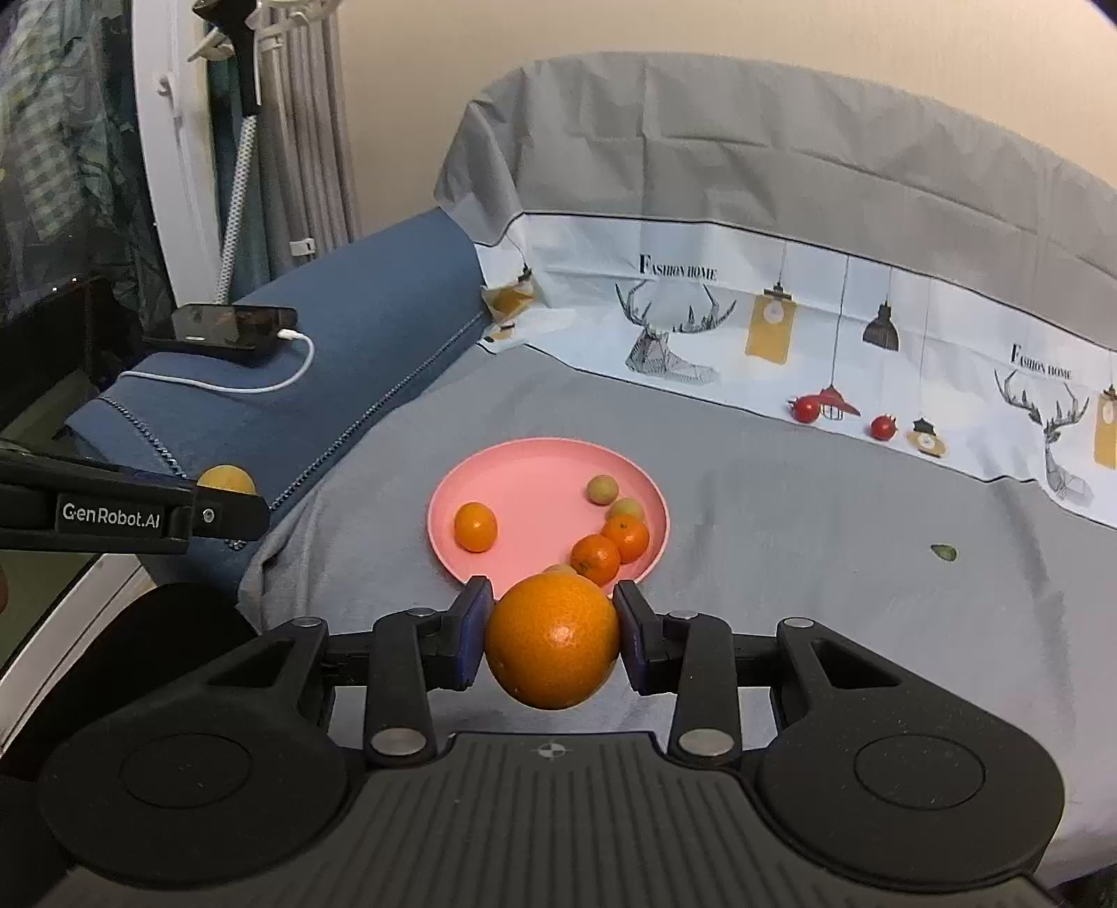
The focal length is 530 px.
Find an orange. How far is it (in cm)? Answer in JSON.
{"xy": [552, 632], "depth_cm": 11.3}
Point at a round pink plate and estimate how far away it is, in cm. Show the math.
Pixel: (533, 480)
Edge pixels: (427, 520), (668, 512)
Size in pixels = sqrt((668 - 427)^2 + (520 - 512)^2) = 241 px
Physical size: about 20.2 cm
Depth = focal length * physical size / size in pixels = 530 * 20.2 / 241 = 44.4 cm
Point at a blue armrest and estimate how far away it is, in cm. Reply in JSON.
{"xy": [389, 310], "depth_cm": 54.0}
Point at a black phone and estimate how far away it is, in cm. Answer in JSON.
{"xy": [227, 332], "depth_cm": 38.9}
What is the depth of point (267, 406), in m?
0.389
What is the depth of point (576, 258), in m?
0.743
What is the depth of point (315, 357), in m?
0.439
